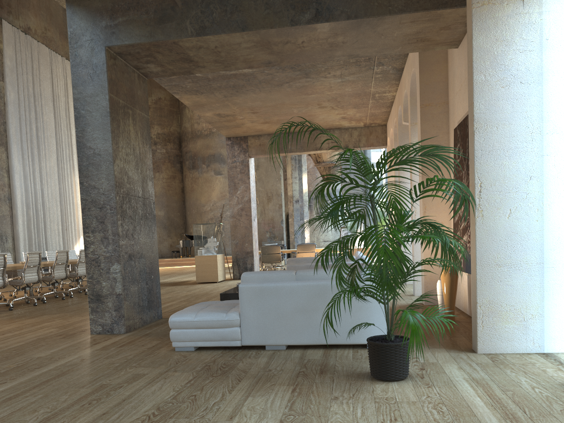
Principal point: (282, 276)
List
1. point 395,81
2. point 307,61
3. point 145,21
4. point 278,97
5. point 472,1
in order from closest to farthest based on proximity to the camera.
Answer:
point 472,1
point 145,21
point 307,61
point 395,81
point 278,97

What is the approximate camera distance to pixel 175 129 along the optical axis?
2841cm

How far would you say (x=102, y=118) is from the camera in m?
5.50

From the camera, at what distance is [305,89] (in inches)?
362

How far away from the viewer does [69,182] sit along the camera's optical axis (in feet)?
63.4

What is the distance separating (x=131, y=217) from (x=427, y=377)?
408cm

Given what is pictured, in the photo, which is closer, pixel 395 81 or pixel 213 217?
pixel 395 81

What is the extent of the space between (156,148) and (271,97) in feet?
64.8

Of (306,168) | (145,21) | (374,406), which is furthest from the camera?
(306,168)

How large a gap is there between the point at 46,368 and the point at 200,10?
4000mm

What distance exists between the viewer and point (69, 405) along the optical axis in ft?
10.3

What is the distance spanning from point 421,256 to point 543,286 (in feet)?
10.4

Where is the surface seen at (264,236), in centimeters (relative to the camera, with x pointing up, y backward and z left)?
(168, -2017, 72)

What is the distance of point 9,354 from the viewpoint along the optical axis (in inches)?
188

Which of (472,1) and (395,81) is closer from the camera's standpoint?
(472,1)

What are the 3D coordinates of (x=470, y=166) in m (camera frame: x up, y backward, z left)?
(0.92, -3.99, -1.56)

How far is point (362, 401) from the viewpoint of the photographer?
2.96m

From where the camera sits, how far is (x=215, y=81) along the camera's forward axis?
8.50m

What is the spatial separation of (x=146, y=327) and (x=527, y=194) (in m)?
4.42

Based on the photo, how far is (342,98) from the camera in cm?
989

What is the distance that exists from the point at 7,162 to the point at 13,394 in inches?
604

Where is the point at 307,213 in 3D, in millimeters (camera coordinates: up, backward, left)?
(3119, -23763, -1257)

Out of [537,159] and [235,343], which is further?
[235,343]
